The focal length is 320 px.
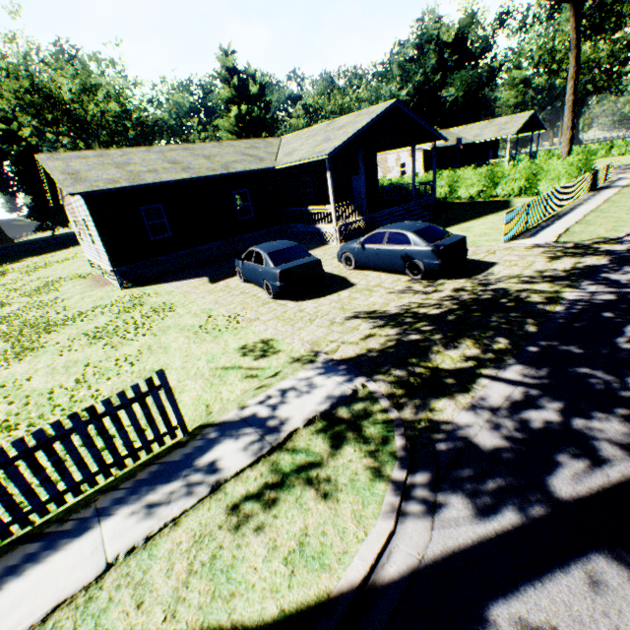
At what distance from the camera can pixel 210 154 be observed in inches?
746

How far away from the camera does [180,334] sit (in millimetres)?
9375

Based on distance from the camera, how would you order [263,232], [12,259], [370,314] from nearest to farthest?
[370,314]
[263,232]
[12,259]

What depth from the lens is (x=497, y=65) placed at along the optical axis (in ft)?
159

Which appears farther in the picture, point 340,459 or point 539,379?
point 539,379

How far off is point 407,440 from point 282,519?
200cm

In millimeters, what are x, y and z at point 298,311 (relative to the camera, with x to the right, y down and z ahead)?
(-495, -105, 9594)

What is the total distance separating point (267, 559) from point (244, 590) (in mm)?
317

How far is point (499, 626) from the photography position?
104 inches

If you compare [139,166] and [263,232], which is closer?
[139,166]

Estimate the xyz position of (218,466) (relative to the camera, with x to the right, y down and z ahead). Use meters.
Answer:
(-1.40, 2.18, 4.54)

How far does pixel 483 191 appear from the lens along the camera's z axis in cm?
2412

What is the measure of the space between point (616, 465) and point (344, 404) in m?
3.49

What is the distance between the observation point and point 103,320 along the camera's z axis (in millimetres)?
11625

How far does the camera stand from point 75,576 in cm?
345

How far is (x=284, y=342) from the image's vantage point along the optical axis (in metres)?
7.92

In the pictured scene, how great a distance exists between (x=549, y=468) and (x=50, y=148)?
108716 millimetres

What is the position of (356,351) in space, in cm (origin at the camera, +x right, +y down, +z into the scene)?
(92, 81, 691)

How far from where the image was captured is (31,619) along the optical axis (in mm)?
3139

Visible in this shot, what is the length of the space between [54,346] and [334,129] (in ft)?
56.7

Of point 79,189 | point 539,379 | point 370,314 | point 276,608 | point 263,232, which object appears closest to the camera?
point 276,608

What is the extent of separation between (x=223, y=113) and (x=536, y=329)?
6088 cm

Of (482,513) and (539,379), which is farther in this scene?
(539,379)
